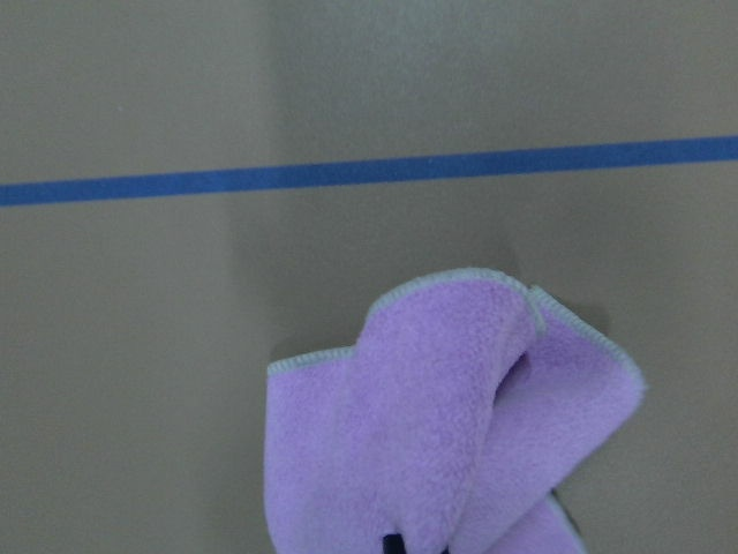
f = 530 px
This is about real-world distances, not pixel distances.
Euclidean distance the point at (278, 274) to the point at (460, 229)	9.8 cm
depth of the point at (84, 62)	29.0 cm
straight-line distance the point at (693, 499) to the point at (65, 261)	34.9 cm
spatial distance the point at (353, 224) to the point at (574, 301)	11.7 cm
